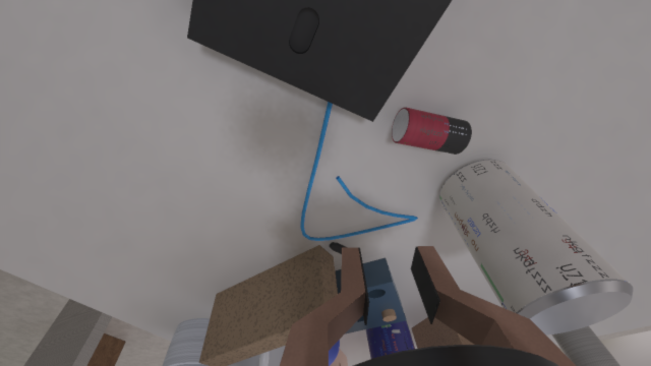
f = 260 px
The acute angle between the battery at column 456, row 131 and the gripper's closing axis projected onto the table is 15°.
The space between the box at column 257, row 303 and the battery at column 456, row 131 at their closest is 14.9 cm.
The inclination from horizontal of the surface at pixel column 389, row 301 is 0°.
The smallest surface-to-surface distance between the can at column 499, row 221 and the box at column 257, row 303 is 13.3 cm.
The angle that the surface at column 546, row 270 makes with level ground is 90°.
